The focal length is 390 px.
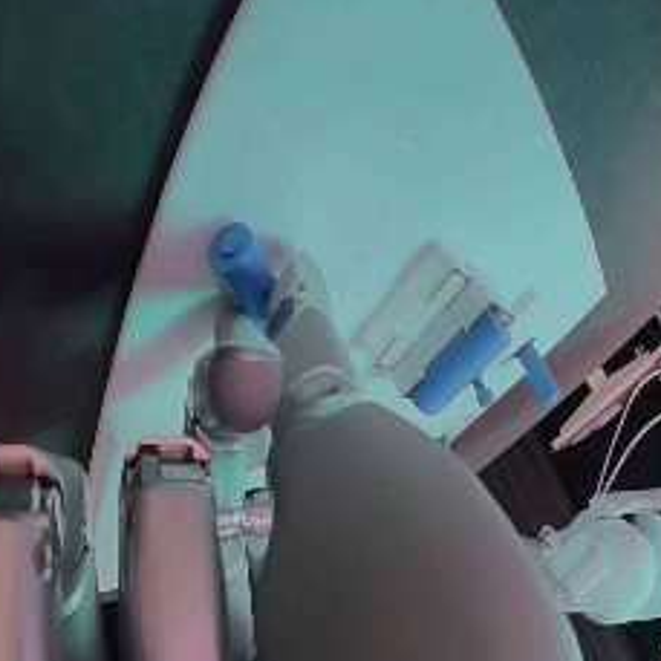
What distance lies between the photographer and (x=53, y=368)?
0.116m

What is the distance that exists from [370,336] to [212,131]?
0.379ft

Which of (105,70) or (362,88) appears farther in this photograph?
(362,88)

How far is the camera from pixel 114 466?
162 mm

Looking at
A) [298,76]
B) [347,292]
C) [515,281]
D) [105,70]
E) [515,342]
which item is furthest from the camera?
[515,342]

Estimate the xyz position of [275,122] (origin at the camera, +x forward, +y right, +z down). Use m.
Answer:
(0.101, -0.014, -0.045)

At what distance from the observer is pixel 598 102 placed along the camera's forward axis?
0.154 metres

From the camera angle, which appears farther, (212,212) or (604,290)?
(604,290)

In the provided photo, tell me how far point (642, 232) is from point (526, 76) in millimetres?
261

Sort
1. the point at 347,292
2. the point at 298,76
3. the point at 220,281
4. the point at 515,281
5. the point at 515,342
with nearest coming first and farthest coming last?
the point at 298,76 → the point at 220,281 → the point at 347,292 → the point at 515,281 → the point at 515,342

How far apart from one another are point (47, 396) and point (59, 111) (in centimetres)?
8.8

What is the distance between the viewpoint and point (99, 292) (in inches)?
4.35

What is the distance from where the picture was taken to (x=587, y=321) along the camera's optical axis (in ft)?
1.245

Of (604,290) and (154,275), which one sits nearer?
(154,275)

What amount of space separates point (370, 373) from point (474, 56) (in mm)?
141

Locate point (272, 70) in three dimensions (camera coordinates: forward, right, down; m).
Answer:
(0.091, -0.014, -0.053)

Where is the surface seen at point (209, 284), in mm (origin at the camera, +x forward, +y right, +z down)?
(126, -40, -13)

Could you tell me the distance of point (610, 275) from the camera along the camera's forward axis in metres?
0.321

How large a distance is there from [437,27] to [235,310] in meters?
0.097

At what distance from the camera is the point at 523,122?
0.142 metres

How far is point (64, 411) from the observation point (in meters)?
0.130

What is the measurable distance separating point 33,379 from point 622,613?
483 mm

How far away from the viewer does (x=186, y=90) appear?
3.47 inches
